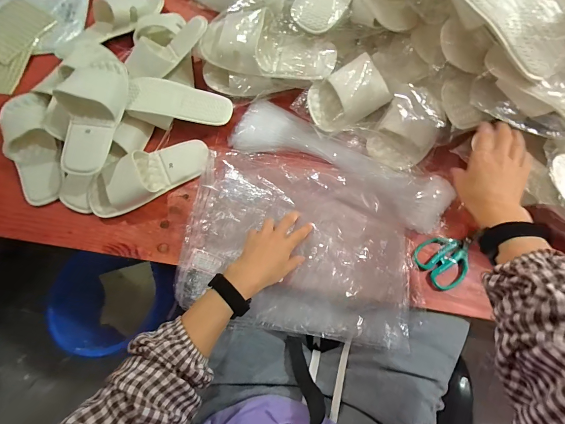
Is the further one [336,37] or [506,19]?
[336,37]

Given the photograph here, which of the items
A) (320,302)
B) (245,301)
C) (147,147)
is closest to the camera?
(245,301)

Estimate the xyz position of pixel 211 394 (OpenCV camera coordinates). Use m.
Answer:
(-0.100, 0.258, 0.413)

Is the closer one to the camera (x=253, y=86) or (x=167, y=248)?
(x=167, y=248)

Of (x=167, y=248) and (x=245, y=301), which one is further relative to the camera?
(x=167, y=248)

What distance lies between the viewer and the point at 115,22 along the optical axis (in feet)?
2.149

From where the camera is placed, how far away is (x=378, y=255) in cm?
50.6

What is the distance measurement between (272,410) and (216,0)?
856 millimetres

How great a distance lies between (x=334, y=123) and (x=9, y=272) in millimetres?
982

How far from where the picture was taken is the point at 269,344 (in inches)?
17.85

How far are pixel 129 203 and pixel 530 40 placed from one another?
693 mm

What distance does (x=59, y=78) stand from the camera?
563 mm

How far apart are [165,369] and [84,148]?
41.3 cm

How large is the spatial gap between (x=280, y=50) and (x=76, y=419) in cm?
63.1

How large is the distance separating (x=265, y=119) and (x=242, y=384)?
0.473 metres

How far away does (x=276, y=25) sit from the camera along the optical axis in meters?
0.560

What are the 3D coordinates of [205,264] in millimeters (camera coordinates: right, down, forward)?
(-134, 90, 507)

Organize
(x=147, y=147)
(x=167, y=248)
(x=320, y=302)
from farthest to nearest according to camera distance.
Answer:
(x=147, y=147)
(x=167, y=248)
(x=320, y=302)

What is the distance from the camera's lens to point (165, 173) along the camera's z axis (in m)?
0.567

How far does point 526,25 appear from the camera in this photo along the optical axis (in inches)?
16.52

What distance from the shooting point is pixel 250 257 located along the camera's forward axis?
442mm

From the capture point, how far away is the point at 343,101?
0.547m

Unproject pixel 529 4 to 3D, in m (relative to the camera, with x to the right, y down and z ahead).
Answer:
(0.357, -0.299, 0.422)
